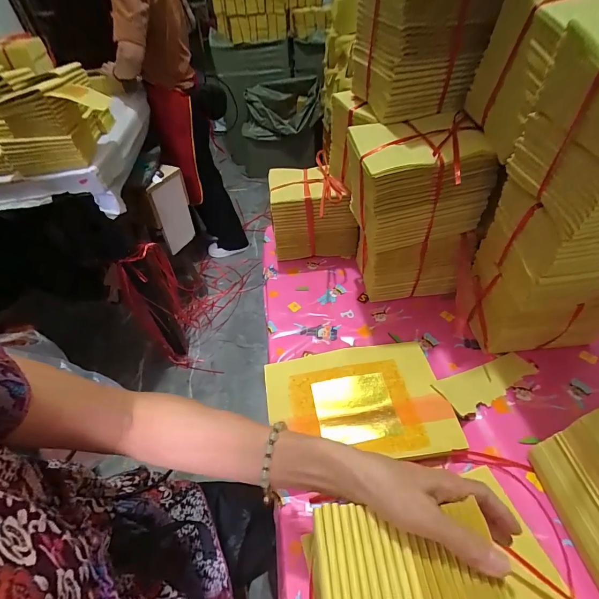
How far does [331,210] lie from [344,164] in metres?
0.078

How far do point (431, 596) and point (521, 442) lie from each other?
0.261 m

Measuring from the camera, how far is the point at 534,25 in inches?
12.69

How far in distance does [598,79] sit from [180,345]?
135.6cm

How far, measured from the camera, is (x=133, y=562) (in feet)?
1.293

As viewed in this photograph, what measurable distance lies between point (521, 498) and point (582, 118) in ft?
1.263

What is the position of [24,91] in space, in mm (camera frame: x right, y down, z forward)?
(-713, -539, 849)

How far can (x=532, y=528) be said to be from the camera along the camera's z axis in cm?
35.0

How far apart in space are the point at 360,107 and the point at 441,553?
53.0 cm

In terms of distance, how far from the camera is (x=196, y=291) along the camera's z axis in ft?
5.333

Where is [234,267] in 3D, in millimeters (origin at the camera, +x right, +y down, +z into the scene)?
(-356, -179, 1807)

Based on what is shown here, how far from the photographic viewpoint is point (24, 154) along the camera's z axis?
0.813 metres

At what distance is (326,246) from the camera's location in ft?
2.068

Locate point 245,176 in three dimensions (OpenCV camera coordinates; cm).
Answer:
(-39.6, -90.4, 241.0)

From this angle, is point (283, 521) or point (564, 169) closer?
point (564, 169)

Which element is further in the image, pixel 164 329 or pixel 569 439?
pixel 164 329

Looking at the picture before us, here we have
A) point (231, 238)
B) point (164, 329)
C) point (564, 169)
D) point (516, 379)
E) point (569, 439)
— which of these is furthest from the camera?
point (231, 238)

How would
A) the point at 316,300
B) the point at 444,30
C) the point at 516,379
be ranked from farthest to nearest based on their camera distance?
the point at 316,300 → the point at 516,379 → the point at 444,30

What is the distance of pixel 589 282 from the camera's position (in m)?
0.349

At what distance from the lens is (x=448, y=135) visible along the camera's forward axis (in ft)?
1.334

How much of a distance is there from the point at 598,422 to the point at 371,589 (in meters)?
0.249

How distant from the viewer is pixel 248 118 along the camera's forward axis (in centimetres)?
222.3

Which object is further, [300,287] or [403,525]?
[300,287]
